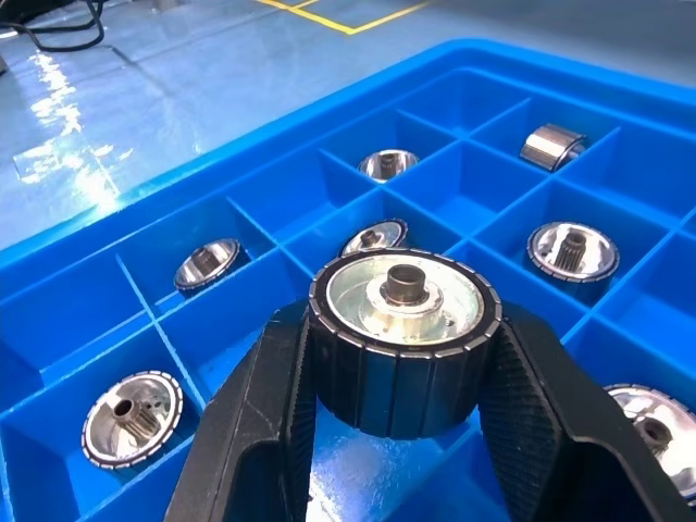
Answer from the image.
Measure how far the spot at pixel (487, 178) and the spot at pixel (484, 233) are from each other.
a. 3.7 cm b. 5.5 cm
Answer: b
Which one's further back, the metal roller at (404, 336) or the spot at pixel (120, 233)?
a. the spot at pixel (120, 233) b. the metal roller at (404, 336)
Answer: a
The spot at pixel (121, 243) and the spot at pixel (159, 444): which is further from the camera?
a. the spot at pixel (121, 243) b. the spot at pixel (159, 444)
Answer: a
